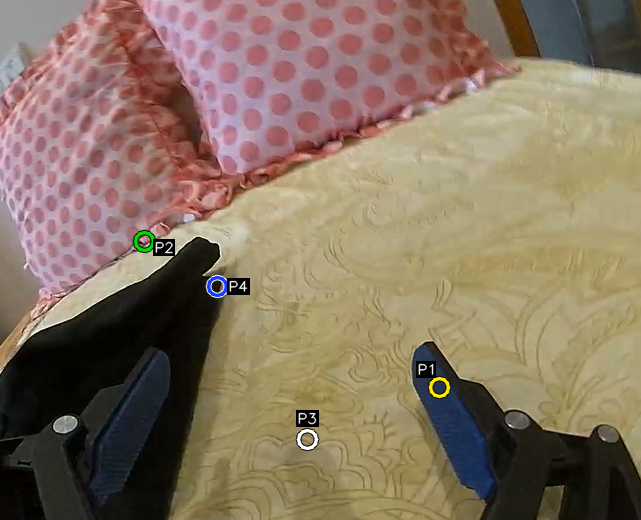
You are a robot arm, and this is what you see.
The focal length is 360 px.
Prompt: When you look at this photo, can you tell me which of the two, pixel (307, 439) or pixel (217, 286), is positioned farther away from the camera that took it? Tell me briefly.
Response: Out of pixel (307, 439) and pixel (217, 286), the one further from the camera is pixel (217, 286).

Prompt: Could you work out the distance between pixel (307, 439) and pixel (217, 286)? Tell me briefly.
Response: Measured in 3D, the distance from pixel (307, 439) to pixel (217, 286) is 168 mm.

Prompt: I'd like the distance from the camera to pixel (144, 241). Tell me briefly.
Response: The distance between the lens and pixel (144, 241) is 508 mm.

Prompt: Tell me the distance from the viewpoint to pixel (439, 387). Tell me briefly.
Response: The z-distance from the camera to pixel (439, 387) is 97 mm.

